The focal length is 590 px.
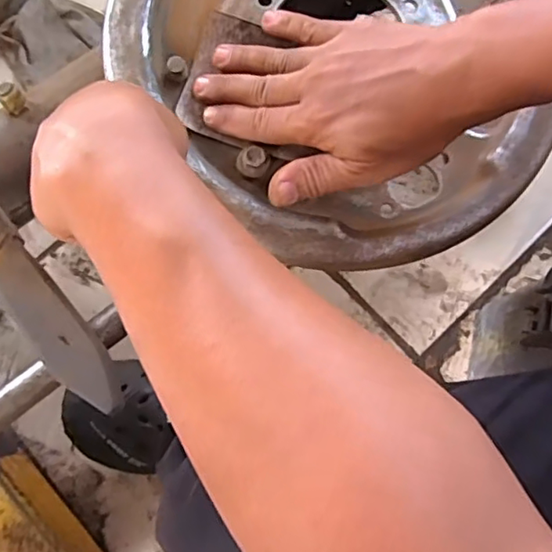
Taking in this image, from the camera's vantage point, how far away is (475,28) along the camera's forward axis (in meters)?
0.295

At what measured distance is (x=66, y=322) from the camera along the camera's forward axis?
0.339 m

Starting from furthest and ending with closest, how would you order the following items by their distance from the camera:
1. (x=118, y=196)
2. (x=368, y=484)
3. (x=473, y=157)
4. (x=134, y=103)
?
(x=473, y=157), (x=134, y=103), (x=118, y=196), (x=368, y=484)

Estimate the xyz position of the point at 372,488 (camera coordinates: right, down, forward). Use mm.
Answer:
(26, 58, 167)

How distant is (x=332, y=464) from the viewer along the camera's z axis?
170mm

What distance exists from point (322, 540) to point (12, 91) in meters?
0.355

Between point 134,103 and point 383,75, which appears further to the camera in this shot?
point 383,75

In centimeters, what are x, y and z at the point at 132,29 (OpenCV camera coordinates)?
(-9.3, -16.0, 36.9)

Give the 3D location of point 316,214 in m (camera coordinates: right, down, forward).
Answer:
(0.025, -0.039, 0.368)

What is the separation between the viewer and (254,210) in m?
0.357

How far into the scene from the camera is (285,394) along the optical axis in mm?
183

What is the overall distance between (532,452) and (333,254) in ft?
0.484

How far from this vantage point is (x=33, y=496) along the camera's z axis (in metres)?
0.530

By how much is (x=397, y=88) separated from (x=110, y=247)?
0.181m

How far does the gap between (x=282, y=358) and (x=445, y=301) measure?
562mm

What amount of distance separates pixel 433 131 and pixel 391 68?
0.040 metres

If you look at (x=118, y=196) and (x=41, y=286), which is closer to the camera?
(x=118, y=196)

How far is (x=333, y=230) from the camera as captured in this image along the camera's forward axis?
0.359m

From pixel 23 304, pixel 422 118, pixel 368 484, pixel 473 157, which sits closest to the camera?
pixel 368 484

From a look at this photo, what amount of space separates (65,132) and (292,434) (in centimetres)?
14.1

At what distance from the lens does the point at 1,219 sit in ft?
1.187

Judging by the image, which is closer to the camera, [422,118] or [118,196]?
[118,196]

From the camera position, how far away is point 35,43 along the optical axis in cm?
76.9
